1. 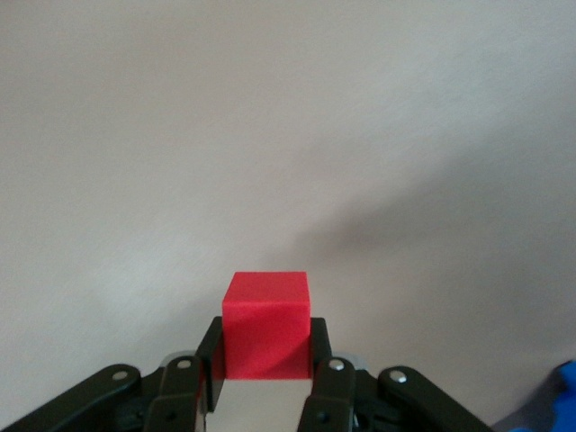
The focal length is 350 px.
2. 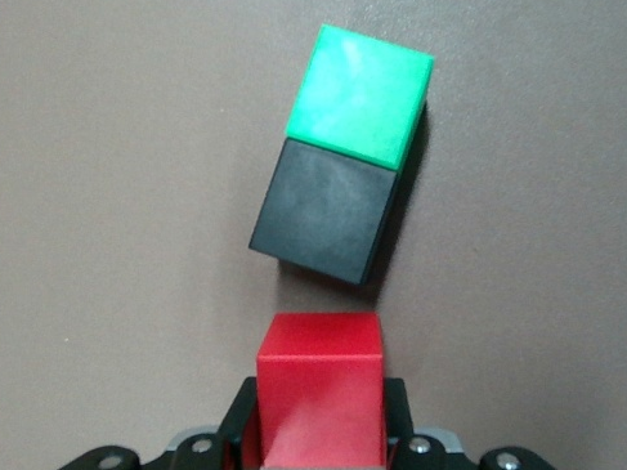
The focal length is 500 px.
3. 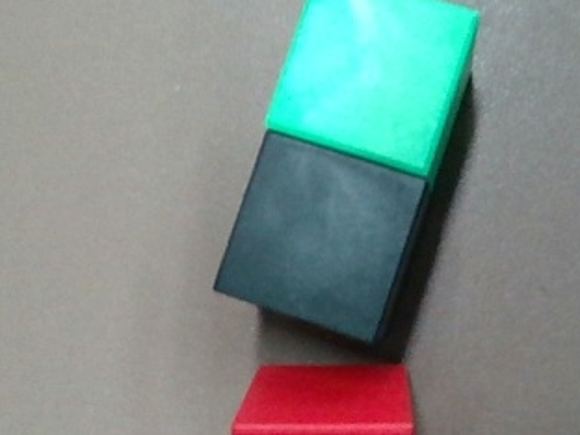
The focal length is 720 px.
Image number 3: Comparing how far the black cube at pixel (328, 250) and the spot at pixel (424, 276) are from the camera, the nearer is the black cube at pixel (328, 250).
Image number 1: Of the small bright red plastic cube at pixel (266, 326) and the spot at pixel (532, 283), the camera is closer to the small bright red plastic cube at pixel (266, 326).
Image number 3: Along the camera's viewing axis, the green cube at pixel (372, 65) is 0.154 meters out.
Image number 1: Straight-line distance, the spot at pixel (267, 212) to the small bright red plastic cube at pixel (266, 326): 0.156 meters.
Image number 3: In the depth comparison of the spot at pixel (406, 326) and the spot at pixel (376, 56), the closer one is the spot at pixel (376, 56).
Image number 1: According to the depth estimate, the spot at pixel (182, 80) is 0.283 meters from the camera.
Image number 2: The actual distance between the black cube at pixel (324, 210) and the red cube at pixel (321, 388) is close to 0.052 meters.
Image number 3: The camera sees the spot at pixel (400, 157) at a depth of 0.151 meters.
